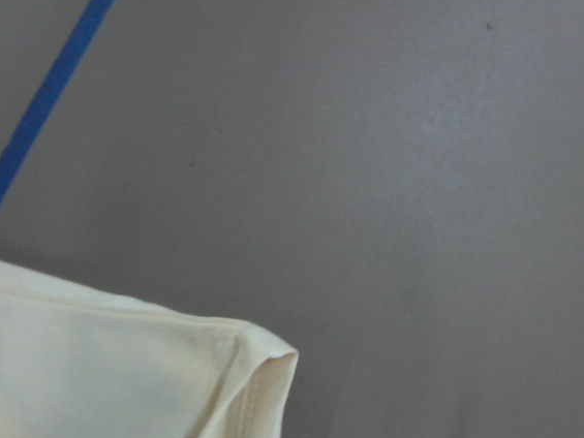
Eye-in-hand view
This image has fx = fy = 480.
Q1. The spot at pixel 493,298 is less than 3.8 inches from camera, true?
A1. no

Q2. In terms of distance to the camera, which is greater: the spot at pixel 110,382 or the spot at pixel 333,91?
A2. the spot at pixel 333,91

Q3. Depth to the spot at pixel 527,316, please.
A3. 9.0 inches

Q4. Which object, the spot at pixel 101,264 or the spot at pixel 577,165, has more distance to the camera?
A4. the spot at pixel 577,165

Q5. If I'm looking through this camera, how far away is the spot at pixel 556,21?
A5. 10.4 inches

